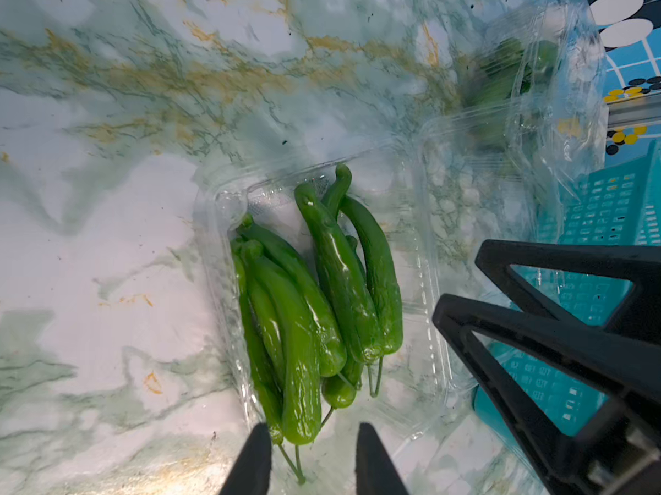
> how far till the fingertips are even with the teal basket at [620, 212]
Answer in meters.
0.268m or so.
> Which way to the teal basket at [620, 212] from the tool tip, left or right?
Should be right.
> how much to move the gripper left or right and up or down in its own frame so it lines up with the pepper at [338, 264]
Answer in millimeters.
It's 19mm right and 22mm down in the gripper's frame.
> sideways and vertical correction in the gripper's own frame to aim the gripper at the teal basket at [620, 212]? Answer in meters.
Shift 0.306m right and 0.056m down.
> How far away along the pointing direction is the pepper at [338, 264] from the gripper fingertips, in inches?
I'd say 4.7in.
